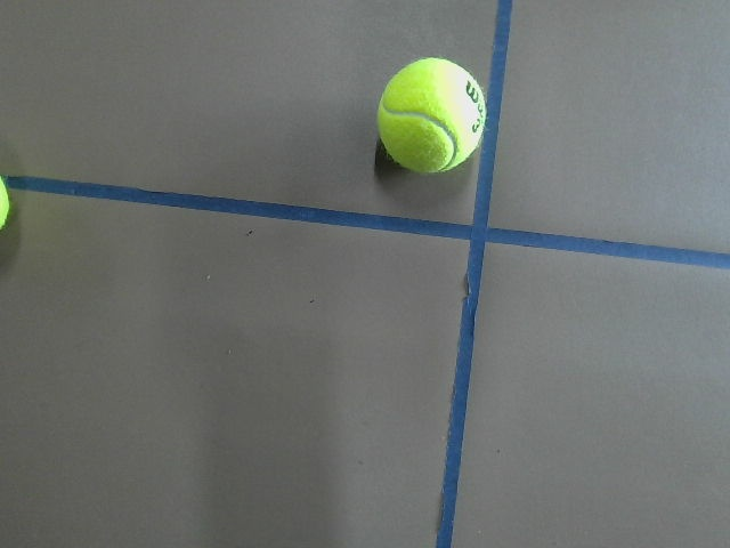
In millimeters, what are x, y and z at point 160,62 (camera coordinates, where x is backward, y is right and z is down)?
(-375, -147, -149)

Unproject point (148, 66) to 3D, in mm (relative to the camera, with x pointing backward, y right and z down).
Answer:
(-375, -155, -146)

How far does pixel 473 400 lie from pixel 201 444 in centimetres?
19.0

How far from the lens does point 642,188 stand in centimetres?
36.2

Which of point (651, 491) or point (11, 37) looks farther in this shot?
point (11, 37)

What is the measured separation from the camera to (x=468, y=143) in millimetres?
320

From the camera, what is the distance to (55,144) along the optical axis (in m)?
0.375

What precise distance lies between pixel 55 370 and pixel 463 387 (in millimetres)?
284

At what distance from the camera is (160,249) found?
370 millimetres

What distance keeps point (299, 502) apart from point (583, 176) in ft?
0.973

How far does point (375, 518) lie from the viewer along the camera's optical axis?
0.358 m

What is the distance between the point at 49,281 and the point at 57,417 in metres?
0.095

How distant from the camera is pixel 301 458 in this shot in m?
0.361

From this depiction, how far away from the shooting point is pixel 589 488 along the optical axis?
35.6 cm

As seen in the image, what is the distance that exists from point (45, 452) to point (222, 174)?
23.0 cm

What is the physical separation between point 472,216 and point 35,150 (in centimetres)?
31.3

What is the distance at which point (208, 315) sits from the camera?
36.7 centimetres

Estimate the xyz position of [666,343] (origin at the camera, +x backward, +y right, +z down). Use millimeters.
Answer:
(-358, 204, 48)

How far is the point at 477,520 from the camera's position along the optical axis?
1.170 ft
